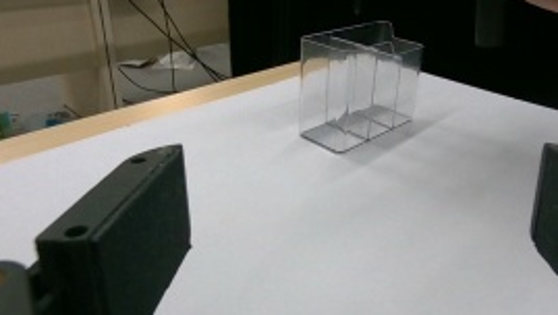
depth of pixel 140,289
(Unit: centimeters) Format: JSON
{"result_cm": 7.8}
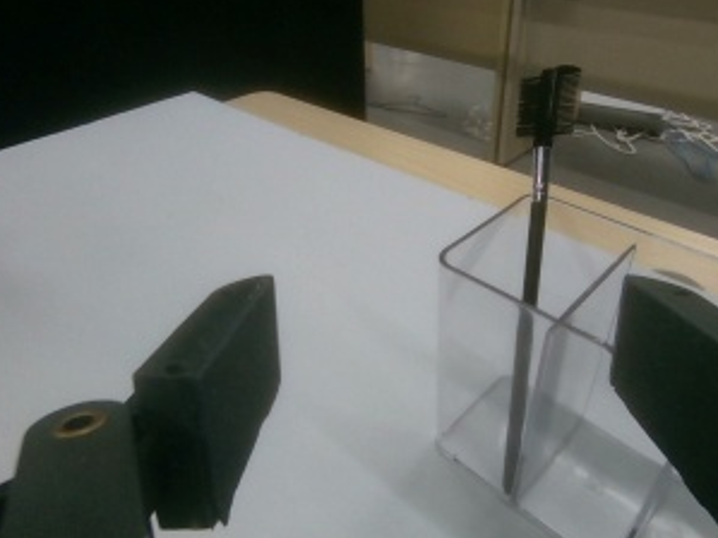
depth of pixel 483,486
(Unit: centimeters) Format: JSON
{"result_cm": 21.0}
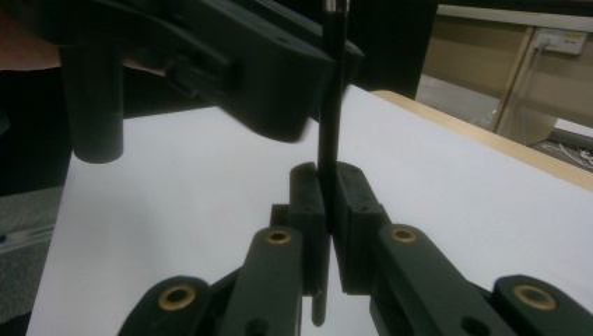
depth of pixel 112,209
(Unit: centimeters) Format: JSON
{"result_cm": 29.0}
